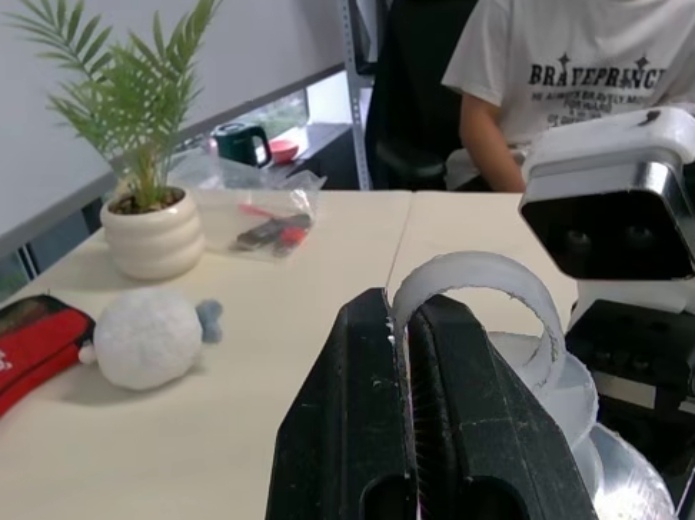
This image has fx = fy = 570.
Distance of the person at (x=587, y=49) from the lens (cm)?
106.7 centimetres
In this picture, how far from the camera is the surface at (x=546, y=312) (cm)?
9.8 centimetres
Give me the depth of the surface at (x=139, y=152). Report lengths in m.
0.535 metres
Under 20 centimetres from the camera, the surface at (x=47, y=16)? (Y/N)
N
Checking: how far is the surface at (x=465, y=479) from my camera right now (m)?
0.060 metres
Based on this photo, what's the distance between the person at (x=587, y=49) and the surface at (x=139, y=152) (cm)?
88.9 centimetres
